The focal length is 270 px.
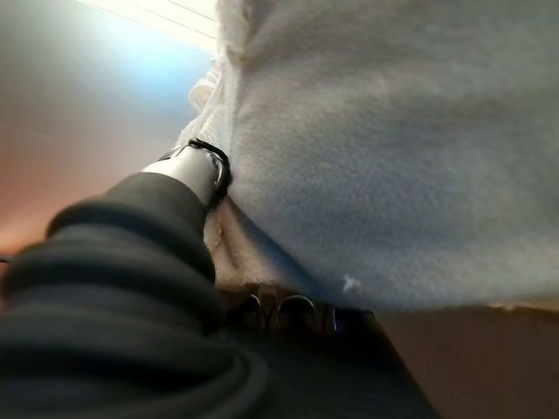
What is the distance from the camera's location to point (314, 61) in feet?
0.237

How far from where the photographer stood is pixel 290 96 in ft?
0.252

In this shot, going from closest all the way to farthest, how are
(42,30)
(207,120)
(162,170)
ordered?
(162,170)
(207,120)
(42,30)

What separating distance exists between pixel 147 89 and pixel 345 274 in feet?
2.847

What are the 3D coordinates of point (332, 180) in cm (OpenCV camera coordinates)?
(2.0, -0.3, 7.2)

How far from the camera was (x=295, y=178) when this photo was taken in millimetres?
77

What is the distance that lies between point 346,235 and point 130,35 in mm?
900

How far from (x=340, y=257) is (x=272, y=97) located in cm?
5.0

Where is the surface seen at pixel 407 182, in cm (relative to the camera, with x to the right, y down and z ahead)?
(3.6, -0.2, 6.6)

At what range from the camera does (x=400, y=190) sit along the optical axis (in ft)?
0.218

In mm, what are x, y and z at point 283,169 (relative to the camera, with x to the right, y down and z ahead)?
(7, -6, 79)

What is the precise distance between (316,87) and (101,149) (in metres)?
0.890

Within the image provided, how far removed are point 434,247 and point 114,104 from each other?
89.8 cm

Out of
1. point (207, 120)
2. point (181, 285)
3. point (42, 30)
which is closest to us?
point (181, 285)

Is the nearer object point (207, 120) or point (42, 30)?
point (207, 120)

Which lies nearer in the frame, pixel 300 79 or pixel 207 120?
pixel 300 79

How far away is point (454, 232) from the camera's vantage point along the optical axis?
0.215 ft

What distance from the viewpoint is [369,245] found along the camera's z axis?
74 mm

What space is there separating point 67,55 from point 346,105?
36.17 inches

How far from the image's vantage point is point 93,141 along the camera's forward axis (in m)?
0.809

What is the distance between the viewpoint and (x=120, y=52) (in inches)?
30.38

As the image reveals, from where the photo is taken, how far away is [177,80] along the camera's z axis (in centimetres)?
82.1
